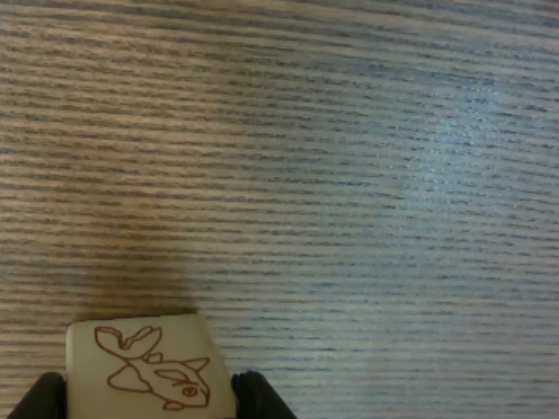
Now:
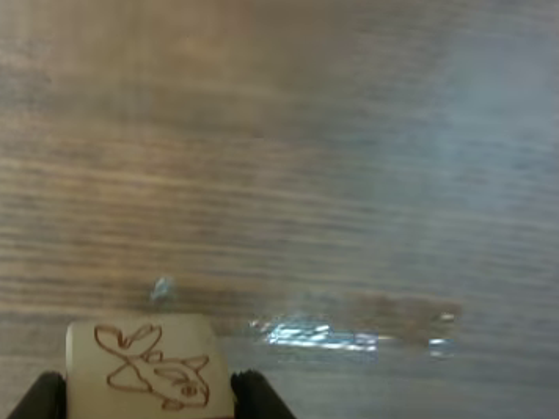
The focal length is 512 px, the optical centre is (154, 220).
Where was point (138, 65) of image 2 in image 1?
[73, 227]
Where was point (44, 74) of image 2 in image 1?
out of view
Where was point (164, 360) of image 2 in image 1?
moved
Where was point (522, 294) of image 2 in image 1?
[492, 412]
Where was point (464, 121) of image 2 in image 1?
[426, 257]
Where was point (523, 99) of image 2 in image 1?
[486, 232]
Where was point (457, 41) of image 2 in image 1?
[416, 181]
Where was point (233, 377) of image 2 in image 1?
on the gripper
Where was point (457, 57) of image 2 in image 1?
[416, 196]
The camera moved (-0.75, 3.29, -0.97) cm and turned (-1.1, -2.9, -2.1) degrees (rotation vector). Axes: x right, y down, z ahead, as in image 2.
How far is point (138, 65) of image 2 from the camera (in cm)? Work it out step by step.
Same point in image 1: (73, 227)
Lens distortion: small
Corrected for the turn = (73, 227) rotated by (1.1, 2.9, 2.1) degrees = (99, 215)
Disparity in y = 215 - 65 = 150 px
Pixels from centre = 215 - 220 = -5 px
Depth = (focal length * move down - pixels from centre * move ahead) / disparity = (512 * 3.29 - (-5) * (-0.97)) / 150 = (1684.48 - 4.85) / 150 = 1679.63 / 150 = 11.2 cm
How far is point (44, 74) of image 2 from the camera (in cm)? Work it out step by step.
Same point in image 1: out of view, so can't triangulate
Depth ≈ 11.0 cm
